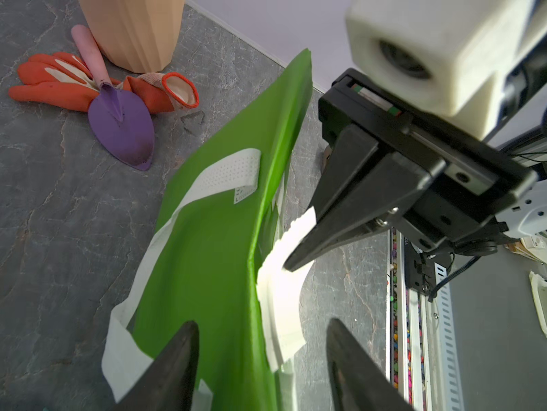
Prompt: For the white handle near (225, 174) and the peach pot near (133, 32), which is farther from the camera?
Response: the peach pot

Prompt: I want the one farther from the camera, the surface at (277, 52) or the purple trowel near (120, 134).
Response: the surface at (277, 52)

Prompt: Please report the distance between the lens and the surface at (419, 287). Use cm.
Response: 44.8cm

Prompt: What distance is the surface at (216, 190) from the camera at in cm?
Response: 13.7cm

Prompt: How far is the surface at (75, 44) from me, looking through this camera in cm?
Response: 31.1cm

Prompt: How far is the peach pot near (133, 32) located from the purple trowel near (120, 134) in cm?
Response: 11.9cm

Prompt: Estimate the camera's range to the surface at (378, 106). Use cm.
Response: 12.1cm

